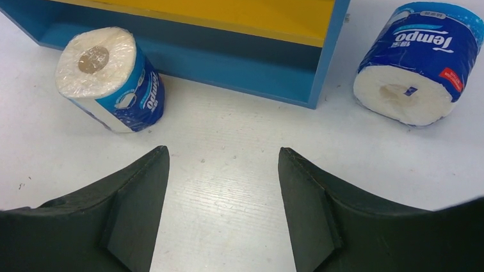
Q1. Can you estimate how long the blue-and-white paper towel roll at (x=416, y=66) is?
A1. 141 millimetres.

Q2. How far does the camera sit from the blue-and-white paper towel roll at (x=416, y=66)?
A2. 282 millimetres.

